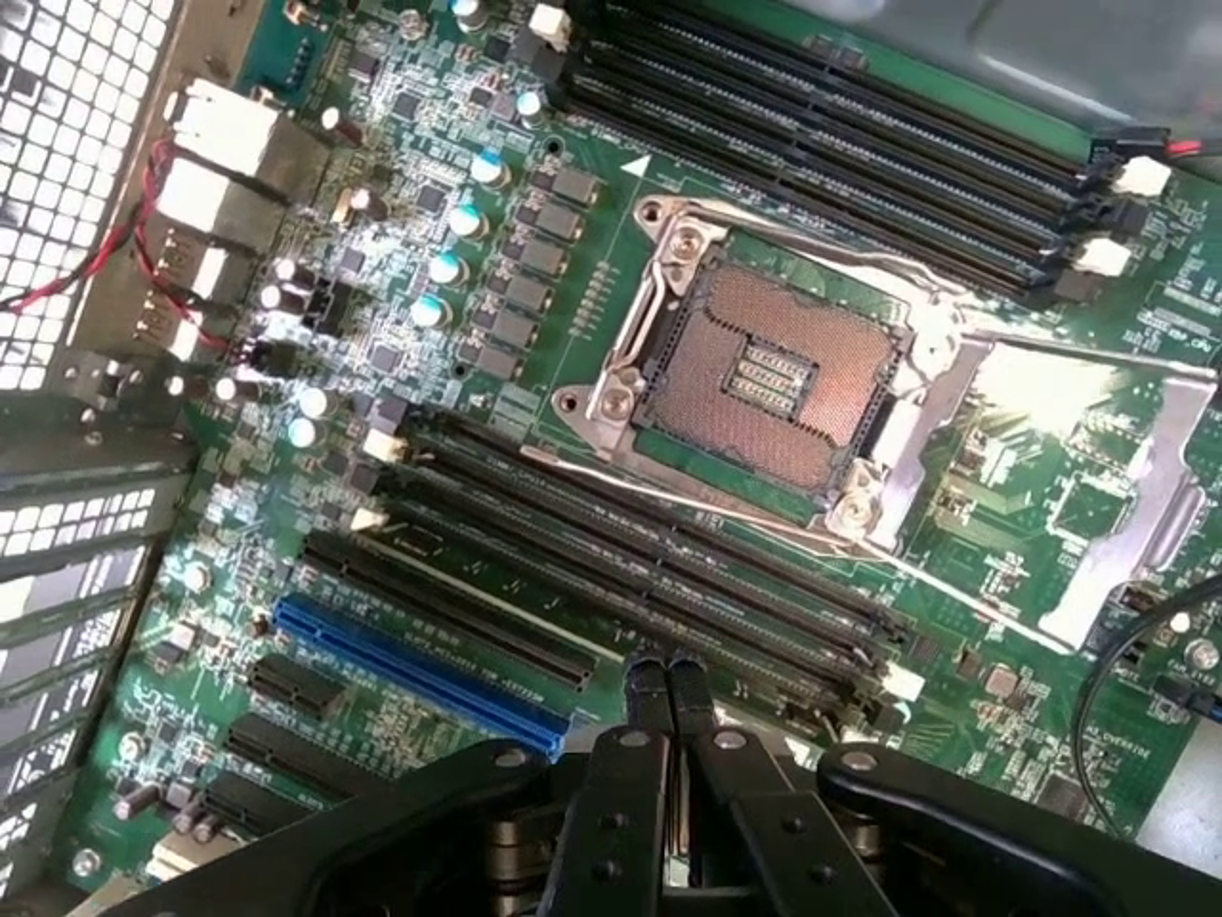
(1) What distance separates the green motherboard from the camera?
Solution: roughly 19.9 cm
(2) Quick check: the square processor socket wider than 2.9 cm?
Solution: yes
(3) What's the straight distance from the green motherboard at (1037,467) over to the square processor socket at (770,377)?
Solution: roughly 7.5 cm
